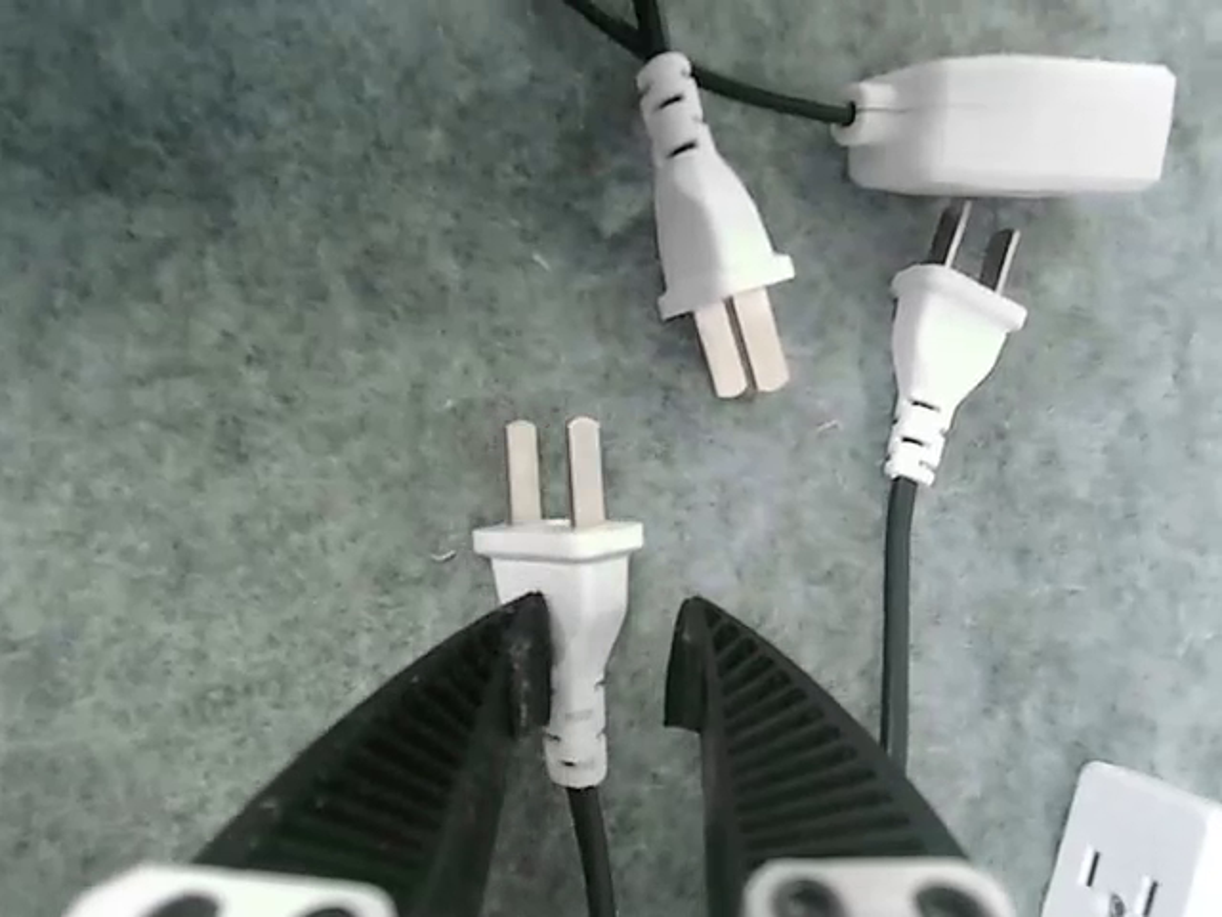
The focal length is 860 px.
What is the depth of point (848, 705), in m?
0.158
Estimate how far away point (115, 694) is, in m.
0.113
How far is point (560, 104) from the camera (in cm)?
13.4
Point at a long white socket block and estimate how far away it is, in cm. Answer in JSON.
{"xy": [1012, 125], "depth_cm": 13.8}
